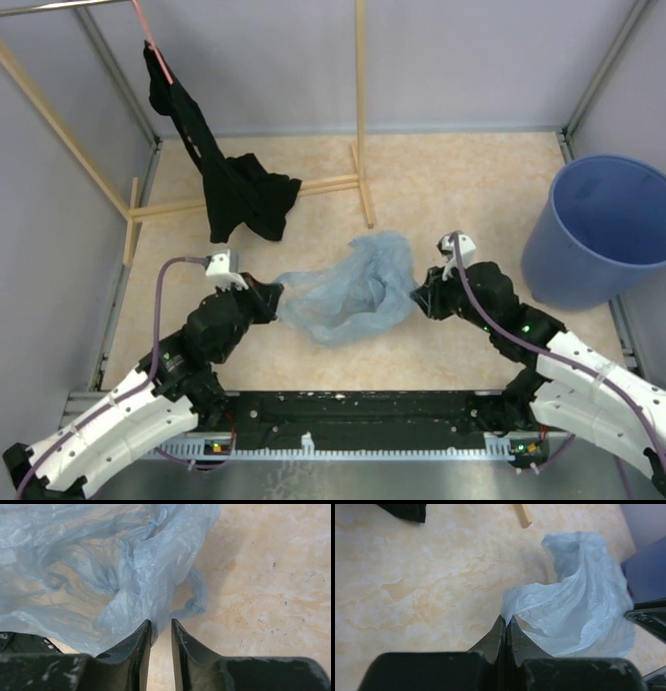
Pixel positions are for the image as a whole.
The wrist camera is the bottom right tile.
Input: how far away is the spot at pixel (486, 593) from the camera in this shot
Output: 0.330 m
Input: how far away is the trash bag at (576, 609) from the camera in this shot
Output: 0.261 m
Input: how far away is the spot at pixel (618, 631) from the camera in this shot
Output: 0.291 m
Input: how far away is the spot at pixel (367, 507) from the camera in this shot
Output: 0.280 m
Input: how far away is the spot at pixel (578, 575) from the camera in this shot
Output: 0.274 m
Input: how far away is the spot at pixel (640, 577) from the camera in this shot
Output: 0.517 m
